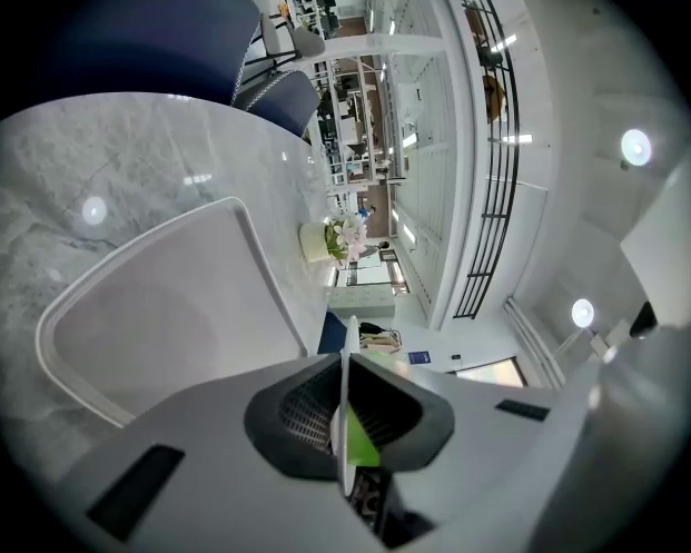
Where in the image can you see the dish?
[348, 348]

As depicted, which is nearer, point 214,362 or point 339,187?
point 214,362

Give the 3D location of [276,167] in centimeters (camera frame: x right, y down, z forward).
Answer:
(-16.9, -26.8, 35.2)

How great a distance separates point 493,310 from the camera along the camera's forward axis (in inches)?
144.84

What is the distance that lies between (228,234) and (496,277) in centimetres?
469.0

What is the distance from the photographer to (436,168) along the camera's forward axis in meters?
2.91

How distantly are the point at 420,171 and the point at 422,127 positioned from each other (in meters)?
1.11

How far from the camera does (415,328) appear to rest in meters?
3.86

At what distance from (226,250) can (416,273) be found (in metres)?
5.42

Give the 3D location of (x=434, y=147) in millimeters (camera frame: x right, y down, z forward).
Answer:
(1776, -2562, 2613)

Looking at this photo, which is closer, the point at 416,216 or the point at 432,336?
the point at 432,336

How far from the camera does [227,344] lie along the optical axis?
188mm

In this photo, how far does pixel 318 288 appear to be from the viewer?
65.1 cm

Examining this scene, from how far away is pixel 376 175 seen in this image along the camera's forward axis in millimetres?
2320

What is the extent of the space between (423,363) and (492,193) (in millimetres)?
3539

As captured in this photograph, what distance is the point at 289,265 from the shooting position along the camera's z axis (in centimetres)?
41.4

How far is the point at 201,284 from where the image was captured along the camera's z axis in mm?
159
